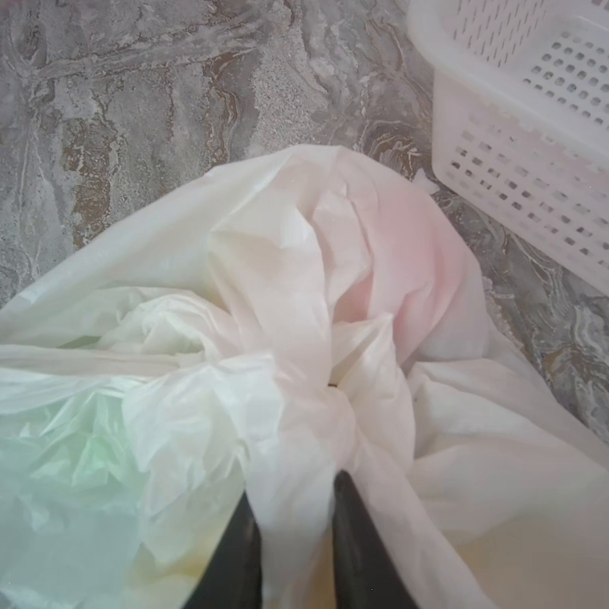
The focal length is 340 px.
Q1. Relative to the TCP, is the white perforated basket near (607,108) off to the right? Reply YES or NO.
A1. YES

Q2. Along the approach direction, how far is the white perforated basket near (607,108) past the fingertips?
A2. That'd be 22.1 centimeters.

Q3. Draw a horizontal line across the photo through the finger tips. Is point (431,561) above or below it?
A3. In the photo, point (431,561) is below the finger tips.

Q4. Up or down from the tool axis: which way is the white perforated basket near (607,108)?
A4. It's up in the gripper's frame.

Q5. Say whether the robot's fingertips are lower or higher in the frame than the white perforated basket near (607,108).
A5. In the frame, the robot's fingertips appear lower than the white perforated basket near (607,108).

